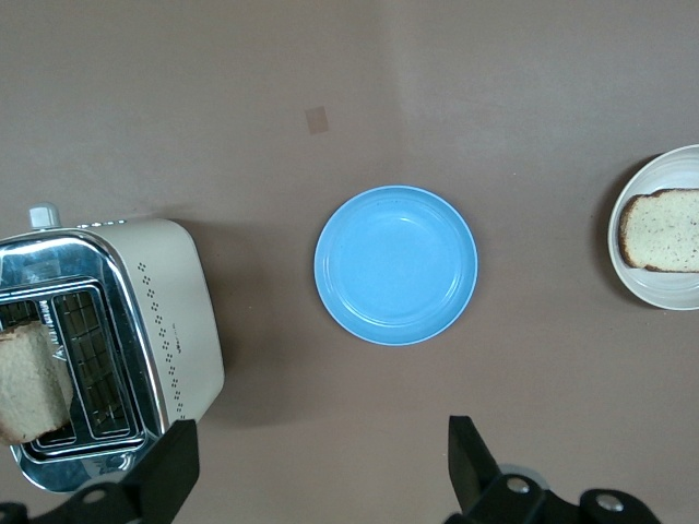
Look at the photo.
Suppose the planner mirrors the frame horizontally. Which side, right or left, holds the toaster?
Answer:
right
Sliding the toaster straight sideways out of the frame, which way is the longer trip, left or right?
Answer:
right
